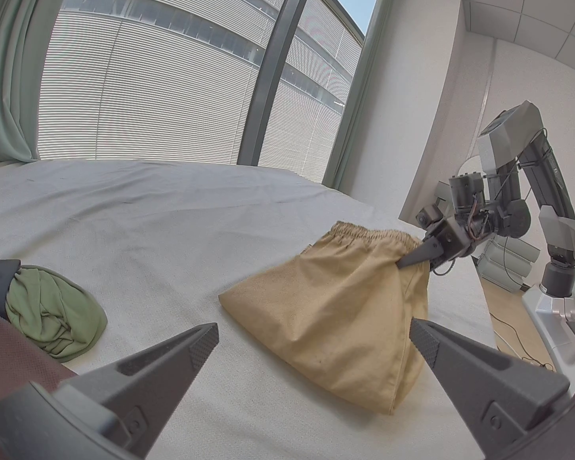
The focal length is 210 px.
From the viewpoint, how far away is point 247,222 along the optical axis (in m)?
0.54

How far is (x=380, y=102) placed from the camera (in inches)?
68.42

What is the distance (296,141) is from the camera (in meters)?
1.72

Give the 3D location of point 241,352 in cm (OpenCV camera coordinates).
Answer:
(-5.6, 14.1, 21.9)

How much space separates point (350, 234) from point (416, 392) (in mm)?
251

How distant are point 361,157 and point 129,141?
1.98 m

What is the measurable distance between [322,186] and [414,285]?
47.35 inches

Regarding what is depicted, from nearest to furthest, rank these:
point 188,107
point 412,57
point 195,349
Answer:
point 195,349
point 188,107
point 412,57

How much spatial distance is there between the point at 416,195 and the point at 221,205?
7.460 feet

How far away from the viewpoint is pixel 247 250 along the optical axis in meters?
0.42

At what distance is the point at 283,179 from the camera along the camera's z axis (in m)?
1.25

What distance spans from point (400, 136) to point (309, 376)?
2.15 metres

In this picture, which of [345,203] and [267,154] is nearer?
[345,203]

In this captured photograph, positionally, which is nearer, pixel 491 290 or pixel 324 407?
pixel 324 407

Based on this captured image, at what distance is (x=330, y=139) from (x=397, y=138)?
689 millimetres

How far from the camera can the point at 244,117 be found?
138.5cm

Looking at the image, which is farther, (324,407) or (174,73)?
(174,73)

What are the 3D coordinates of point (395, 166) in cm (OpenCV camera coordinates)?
(106.0, -63.2, 180.2)

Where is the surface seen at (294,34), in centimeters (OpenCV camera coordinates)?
(1.0, -138.5, 109.9)

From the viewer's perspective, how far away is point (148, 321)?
0.21 metres

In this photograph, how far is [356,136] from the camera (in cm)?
197.0

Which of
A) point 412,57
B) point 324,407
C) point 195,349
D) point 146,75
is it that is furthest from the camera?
point 412,57

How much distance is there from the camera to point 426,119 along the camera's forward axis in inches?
59.68
